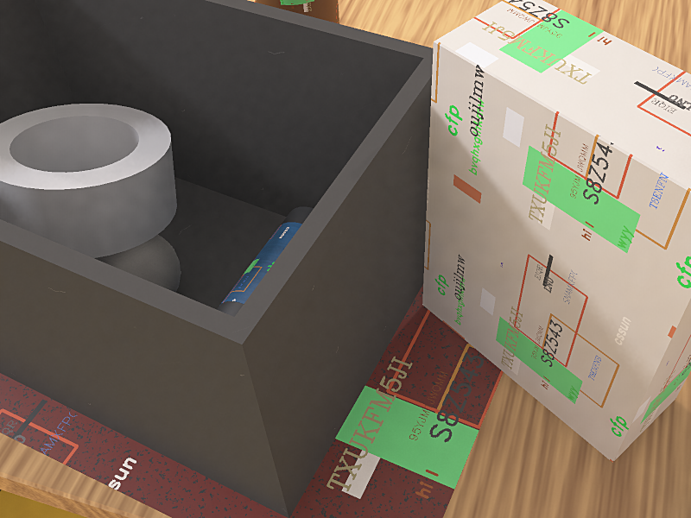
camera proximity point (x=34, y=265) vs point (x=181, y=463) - point (x=34, y=265)
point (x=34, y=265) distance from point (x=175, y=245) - 216 mm
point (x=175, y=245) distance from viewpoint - 556 mm
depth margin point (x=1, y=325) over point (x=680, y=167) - 126 mm
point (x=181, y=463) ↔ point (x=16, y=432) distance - 105 mm
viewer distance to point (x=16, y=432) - 471 mm
